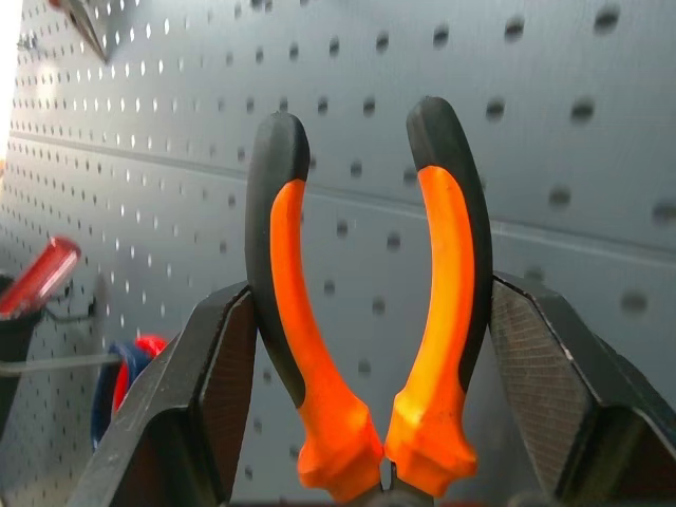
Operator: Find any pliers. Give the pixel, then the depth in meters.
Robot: (x=306, y=349), 0.08 meters
